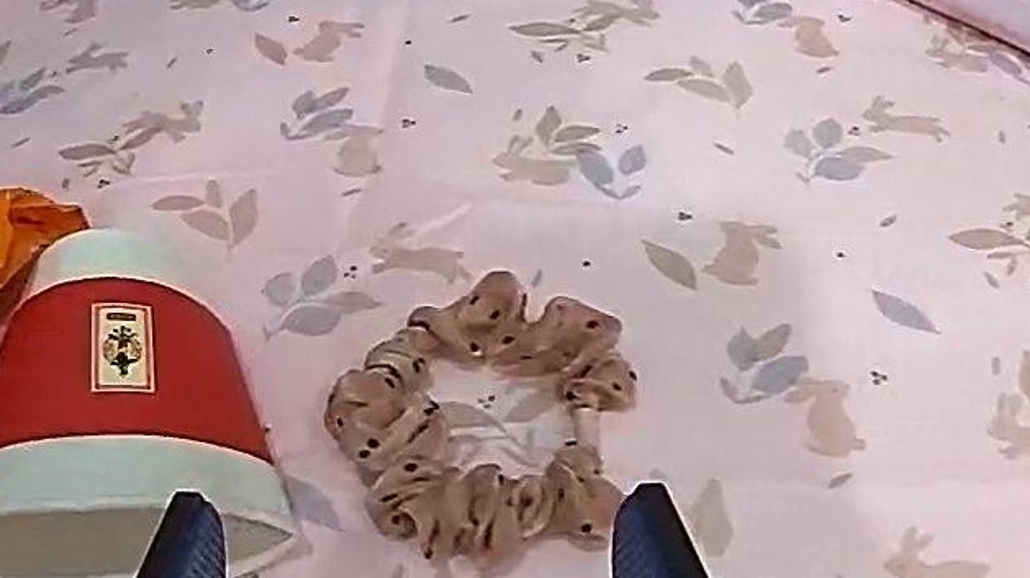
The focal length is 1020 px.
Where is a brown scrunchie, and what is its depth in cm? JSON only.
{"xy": [388, 428], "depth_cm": 23.4}
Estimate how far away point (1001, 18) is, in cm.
31.1
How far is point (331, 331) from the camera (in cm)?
27.3
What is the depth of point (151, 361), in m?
0.23
